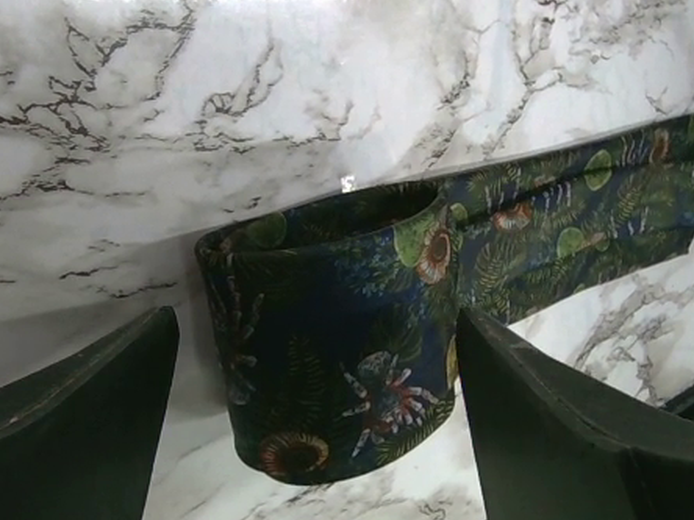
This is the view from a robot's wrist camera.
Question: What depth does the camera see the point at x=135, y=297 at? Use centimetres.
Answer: about 15.9cm

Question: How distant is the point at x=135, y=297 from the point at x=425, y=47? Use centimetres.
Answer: about 11.9cm

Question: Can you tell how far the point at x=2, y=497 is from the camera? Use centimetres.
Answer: about 7.5cm

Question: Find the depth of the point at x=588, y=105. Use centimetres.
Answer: about 26.1cm

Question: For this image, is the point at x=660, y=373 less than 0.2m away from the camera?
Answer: no

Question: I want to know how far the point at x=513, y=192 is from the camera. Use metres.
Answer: about 0.233m

